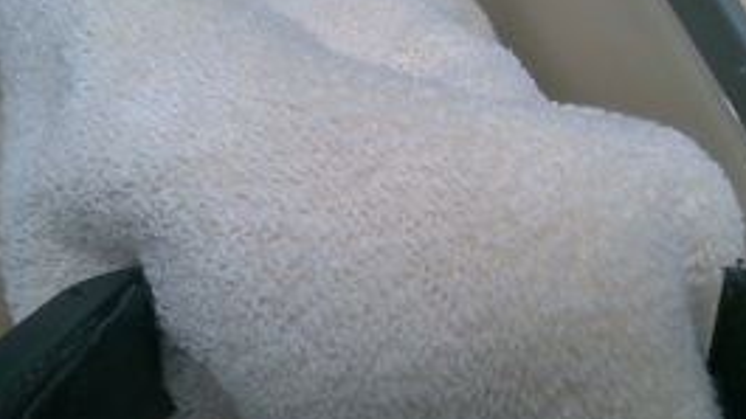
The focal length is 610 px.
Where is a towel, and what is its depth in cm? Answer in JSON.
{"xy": [406, 288], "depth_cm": 7.1}
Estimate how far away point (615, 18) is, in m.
0.152
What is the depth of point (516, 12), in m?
0.197
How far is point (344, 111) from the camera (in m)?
0.078
